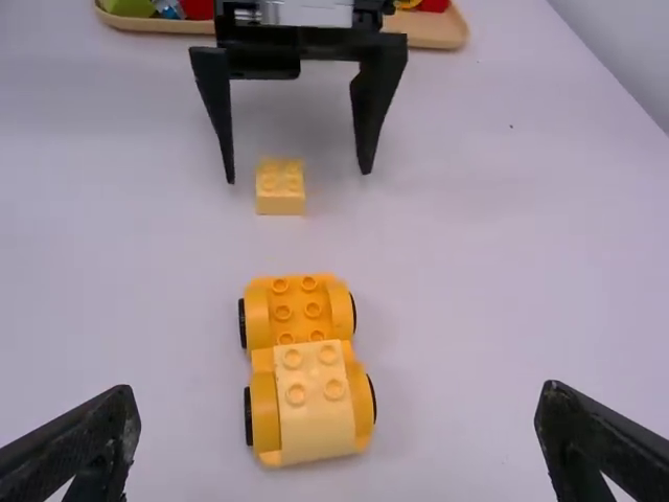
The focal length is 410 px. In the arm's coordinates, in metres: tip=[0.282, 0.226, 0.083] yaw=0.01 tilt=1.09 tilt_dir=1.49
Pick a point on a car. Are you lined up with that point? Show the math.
Car: pixel (303, 310)
Going straight down, the gripper lands at: (296, 480)
Gap right in the picture ≈ -0.002 m
Gap up in the picture ≈ 0.077 m
Picture right, in the arm's axes = (cos(yaw), sin(yaw)) = (cos(0.01), sin(0.01)) = (1.000, 0.010)
Picture up, in the arm's axes = (-sin(yaw), cos(yaw)) = (-0.010, 1.000)
Move = gap right · picture right + gap up · picture up = -0.002 · (1.000, 0.010) + 0.077 · (-0.010, 1.000) = (-0.003, 0.077) m
New position = tip + move = (0.282, 0.226) + (-0.003, 0.077) = (0.279, 0.303) m
Distance to move = √((-0.003)² + 0.077²) = 0.077 m
Lined up (within 0.02 m)? 0.077 ≥ 0.02, so no
